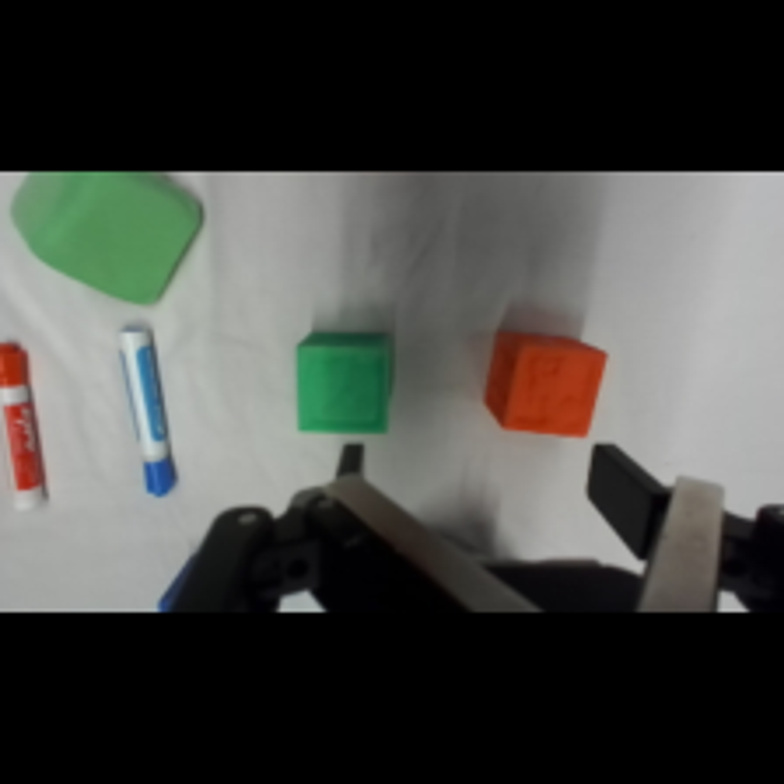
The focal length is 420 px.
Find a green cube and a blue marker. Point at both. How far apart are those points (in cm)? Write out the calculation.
Green cube: pixel (344, 379), depth ≈ 25.1 cm
Blue marker: pixel (138, 348), depth ≈ 27.9 cm
Difference in the image plane ≈ 14.1 cm
Depth difference = 27.9 − 25.1 = 2.8 cm
Distance = √(difference in the image plane² + depth difference²) = √(14.1² + 2.8²) = 14.4 cm
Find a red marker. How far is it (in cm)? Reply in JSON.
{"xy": [15, 376], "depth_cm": 28.8}
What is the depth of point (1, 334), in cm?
28.7
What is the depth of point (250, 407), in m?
0.30
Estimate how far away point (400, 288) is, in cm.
28.5
